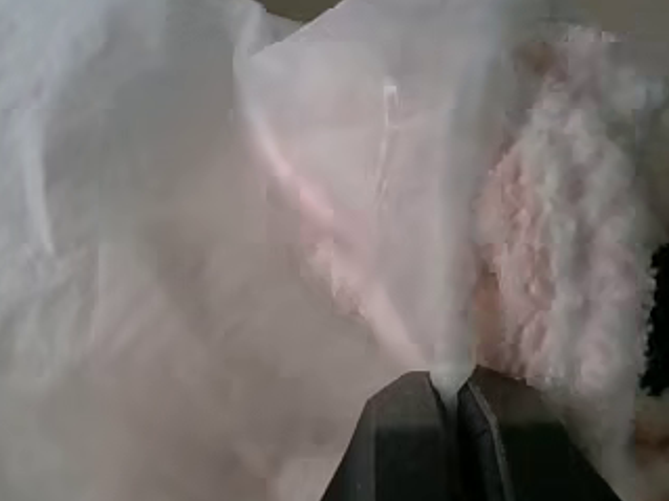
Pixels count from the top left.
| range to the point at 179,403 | 11.5 centimetres |
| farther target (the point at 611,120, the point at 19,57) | the point at 19,57 |
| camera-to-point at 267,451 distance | 11.3 centimetres |
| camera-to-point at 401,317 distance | 10.4 centimetres |
